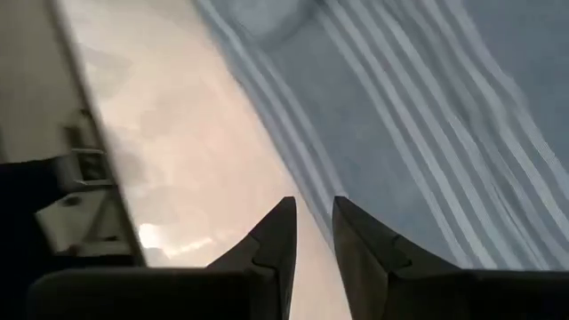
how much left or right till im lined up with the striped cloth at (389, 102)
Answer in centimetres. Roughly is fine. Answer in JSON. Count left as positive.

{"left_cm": -8}

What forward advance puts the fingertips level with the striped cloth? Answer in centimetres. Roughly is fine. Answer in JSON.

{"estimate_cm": 17}

